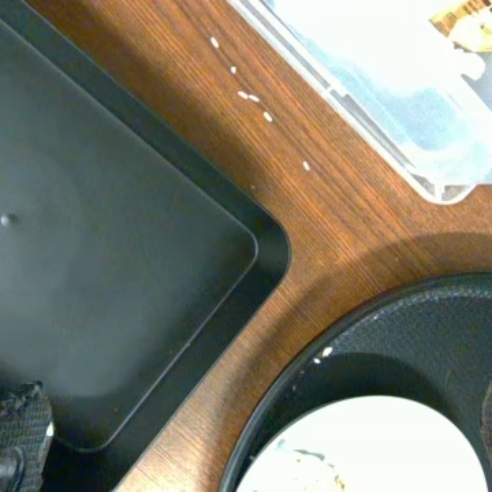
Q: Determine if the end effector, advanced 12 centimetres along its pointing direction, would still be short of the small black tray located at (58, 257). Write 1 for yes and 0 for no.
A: 1
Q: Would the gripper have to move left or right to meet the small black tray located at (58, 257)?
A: Left.
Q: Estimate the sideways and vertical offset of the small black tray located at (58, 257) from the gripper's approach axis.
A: Left: 12.1 centimetres and down: 4.5 centimetres.
